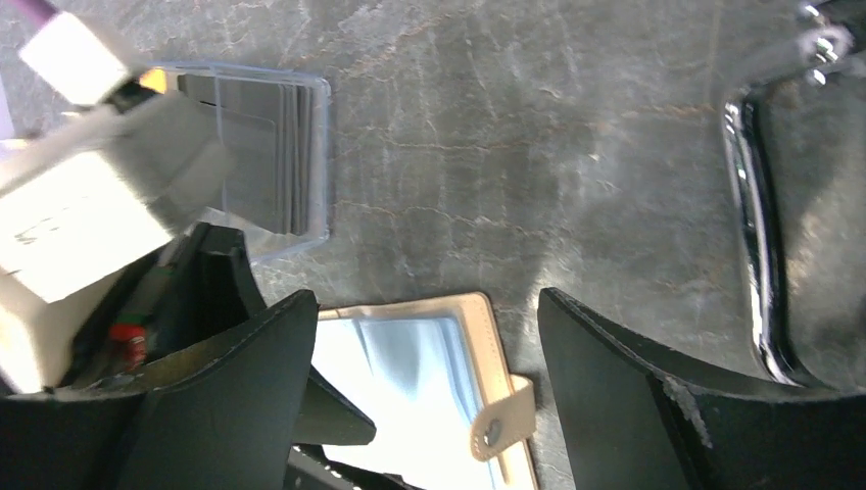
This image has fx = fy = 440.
### How far left or right should I steer the arm to line up with the tan card holder at column 503, row 424?
1.2 in to the right.

### Need depth of the tan card holder at column 503, row 424 from the camera.
6.9 in.

